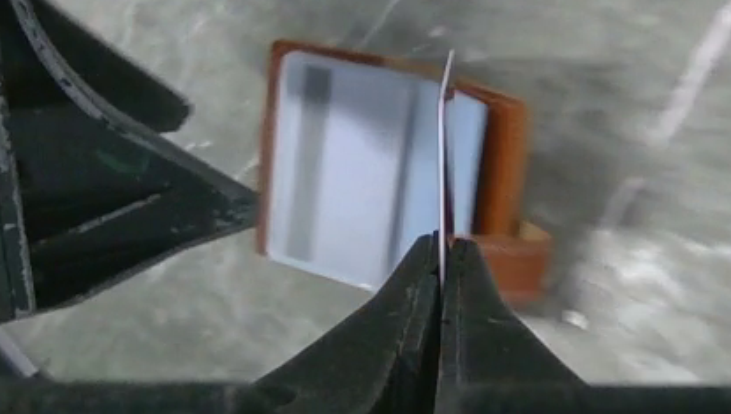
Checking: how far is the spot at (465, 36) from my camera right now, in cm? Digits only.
30

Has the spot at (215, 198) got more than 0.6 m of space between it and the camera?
no

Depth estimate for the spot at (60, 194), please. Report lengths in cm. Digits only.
24

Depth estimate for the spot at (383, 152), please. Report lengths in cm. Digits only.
32

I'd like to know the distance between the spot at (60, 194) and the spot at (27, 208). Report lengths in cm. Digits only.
1

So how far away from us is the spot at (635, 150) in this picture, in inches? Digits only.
11

